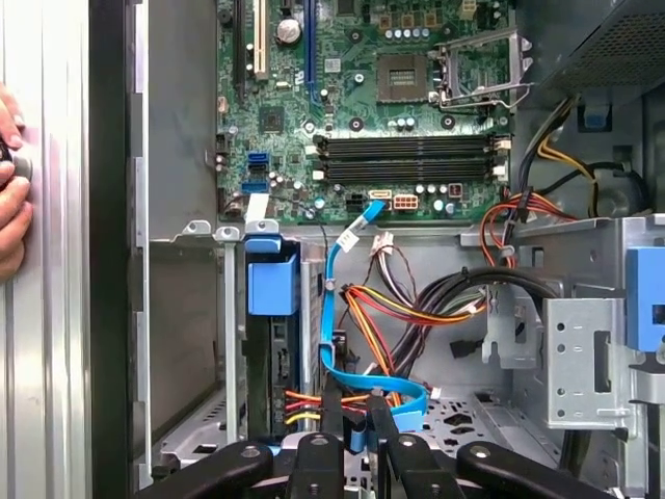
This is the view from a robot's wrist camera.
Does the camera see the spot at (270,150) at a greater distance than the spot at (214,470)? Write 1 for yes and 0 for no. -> 1
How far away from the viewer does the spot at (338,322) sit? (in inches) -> 13.8 in.
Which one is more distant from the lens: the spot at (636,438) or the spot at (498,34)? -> The spot at (498,34).
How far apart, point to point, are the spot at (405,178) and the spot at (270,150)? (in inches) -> 4.6 in.
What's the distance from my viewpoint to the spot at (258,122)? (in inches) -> 13.8 in.
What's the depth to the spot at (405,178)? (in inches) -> 13.1 in.
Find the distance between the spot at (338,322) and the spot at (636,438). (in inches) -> 8.4 in.
